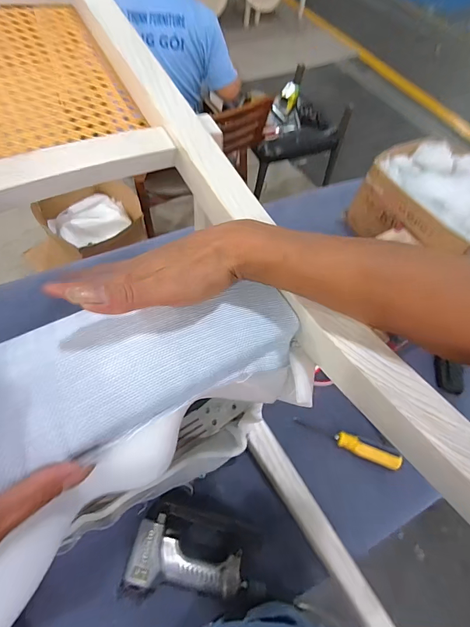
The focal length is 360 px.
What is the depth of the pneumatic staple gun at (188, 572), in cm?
57.4
